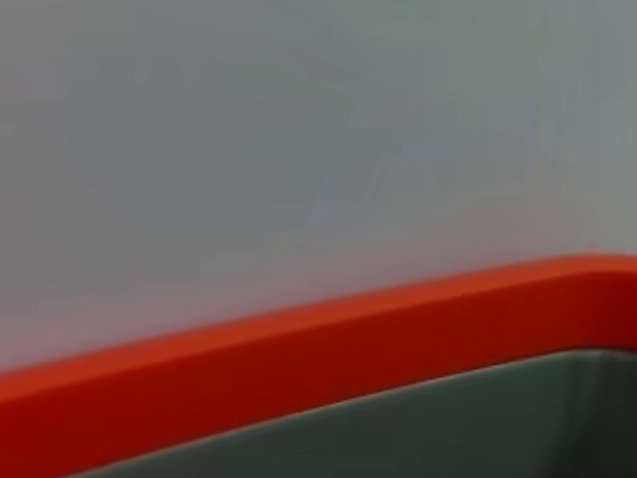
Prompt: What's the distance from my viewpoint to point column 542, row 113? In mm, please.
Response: 314 millimetres

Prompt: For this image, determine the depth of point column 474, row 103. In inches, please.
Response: 11.8 inches

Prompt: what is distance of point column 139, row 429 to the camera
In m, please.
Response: 0.267 metres

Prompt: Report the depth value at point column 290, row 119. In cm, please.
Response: 27.2 centimetres

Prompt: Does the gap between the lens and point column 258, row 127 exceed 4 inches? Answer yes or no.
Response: Yes

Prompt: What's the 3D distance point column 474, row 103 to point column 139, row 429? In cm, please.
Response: 11.0 centimetres

